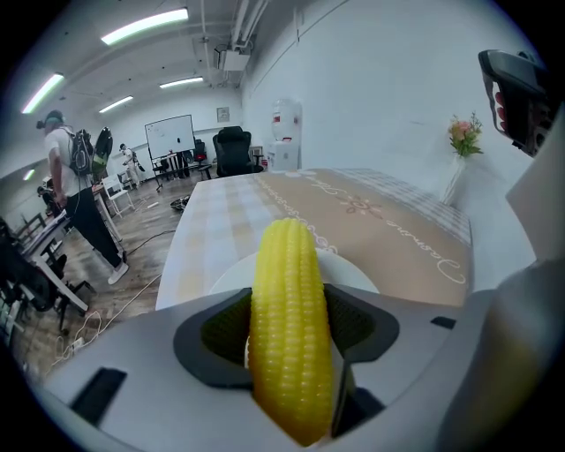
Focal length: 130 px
The camera is separated from the plate at [357, 274] by 4.9 in.
The z-distance from the camera to the spot at pixel [383, 244] is 6.9 in.
The spot at pixel [174, 193] sits 102.7 in from the camera.
Between the spot at pixel [338, 243] and the spot at pixel [367, 271], the one that comes first in depth is the spot at pixel [367, 271].
The estimated depth of the spot at pixel [335, 235] from the camera is 7.7 in.
The direct distance between the plate at [357, 274] and the spot at pixel [174, 193] works out to 146.8 in.
Ranking the spot at pixel [389, 229] and the spot at pixel [213, 252] by depth, the farther comes out as the spot at pixel [389, 229].
The estimated distance from the spot at pixel [389, 229] to the spot at pixel [383, 244] is 2.2 in.
